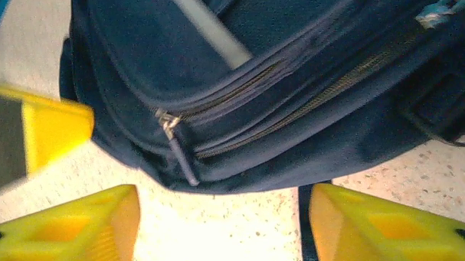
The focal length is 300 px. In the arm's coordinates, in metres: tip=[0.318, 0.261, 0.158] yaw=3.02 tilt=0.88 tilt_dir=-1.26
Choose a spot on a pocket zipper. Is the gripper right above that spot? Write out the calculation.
Pocket zipper: at (178, 148)
Spot straight below the gripper: (298, 193)
Error right in the image ~ -0.048 m
Error up in the image ~ 0.023 m
Image right, in the arm's axes = (cos(yaw), sin(yaw)) = (cos(3.02), sin(3.02)) = (-0.993, 0.121)
Image up, in the arm's axes = (-sin(yaw), cos(yaw)) = (-0.121, -0.993)
Move = error right * image right + error up * image up = -0.048 * (-0.993, 0.121) + 0.023 * (-0.121, -0.993) = (0.045, -0.029) m
Goal = tip + move = (0.318, 0.261) + (0.045, -0.029) = (0.363, 0.232) m
Distance to move = sqrt(0.045**2 + (-0.029)**2) = 0.054 m
Lined up (within 0.02 m)? 0.054 >= 0.02, so no
